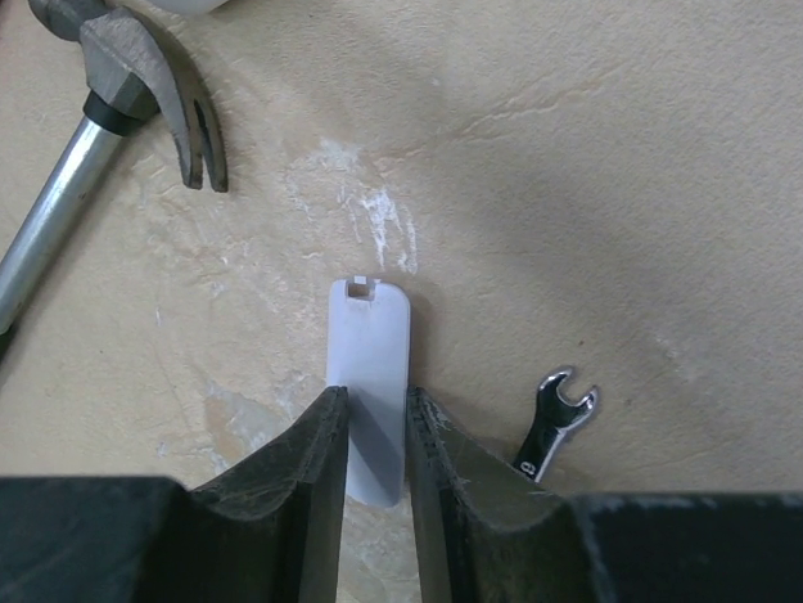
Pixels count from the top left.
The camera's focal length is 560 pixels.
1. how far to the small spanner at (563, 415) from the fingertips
48 millimeters.
